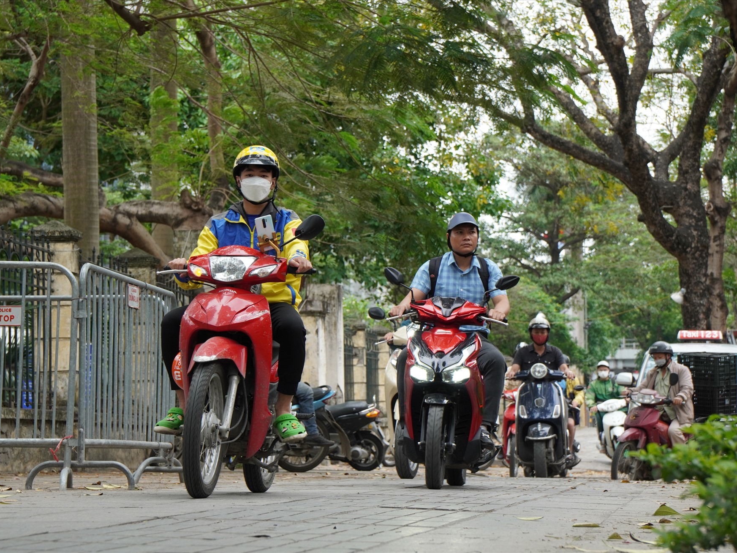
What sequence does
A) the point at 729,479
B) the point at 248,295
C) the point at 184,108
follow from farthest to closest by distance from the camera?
1. the point at 184,108
2. the point at 248,295
3. the point at 729,479

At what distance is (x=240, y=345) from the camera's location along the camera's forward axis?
448 inches

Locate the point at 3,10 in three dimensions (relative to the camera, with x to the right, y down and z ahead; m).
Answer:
(-4.12, -2.99, 23.26)

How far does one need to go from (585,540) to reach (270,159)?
4.84 meters

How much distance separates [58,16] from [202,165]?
8375 mm

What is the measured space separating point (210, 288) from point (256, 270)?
2759 millimetres

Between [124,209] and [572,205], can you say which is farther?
[572,205]

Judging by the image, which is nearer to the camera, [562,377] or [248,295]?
[248,295]

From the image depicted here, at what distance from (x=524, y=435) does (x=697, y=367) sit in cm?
750

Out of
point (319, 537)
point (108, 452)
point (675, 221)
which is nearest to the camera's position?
point (319, 537)

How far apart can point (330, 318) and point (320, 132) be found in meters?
10.9

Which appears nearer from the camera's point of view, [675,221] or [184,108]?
[675,221]

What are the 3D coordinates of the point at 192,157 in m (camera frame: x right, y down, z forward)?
(-2.76, -1.87, 32.36)

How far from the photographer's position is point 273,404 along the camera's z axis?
12.2 metres

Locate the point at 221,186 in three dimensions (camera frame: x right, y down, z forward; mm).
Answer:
(-2319, -1419, 32581)

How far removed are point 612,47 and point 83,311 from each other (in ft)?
62.3

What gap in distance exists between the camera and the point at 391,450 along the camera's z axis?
34.9m

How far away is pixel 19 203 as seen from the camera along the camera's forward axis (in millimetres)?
30502

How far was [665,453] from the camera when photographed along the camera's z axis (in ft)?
18.5

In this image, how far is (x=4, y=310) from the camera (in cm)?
1490

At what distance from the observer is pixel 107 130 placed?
39409mm

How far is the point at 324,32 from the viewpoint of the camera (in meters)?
19.6

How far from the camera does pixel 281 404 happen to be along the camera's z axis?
493 inches
